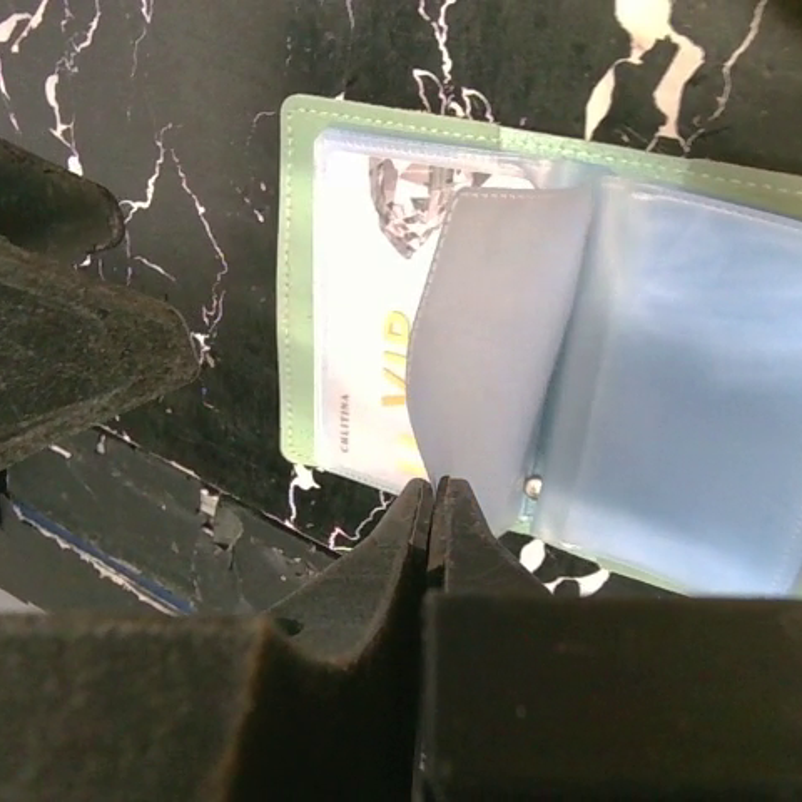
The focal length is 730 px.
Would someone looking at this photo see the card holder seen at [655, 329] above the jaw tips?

yes

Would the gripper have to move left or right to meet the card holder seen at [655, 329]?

right

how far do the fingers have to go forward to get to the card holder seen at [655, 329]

3.2 centimetres

